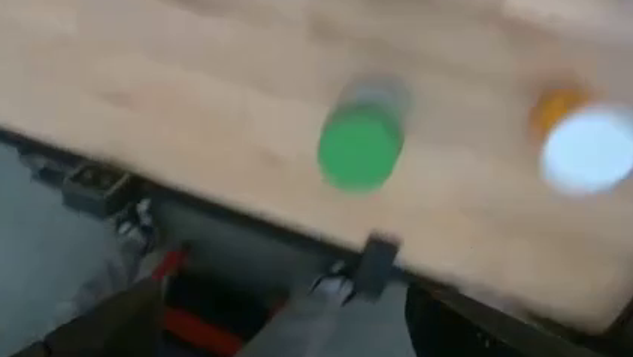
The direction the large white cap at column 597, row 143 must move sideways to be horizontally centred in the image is left.
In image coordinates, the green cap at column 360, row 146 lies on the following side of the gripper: right.
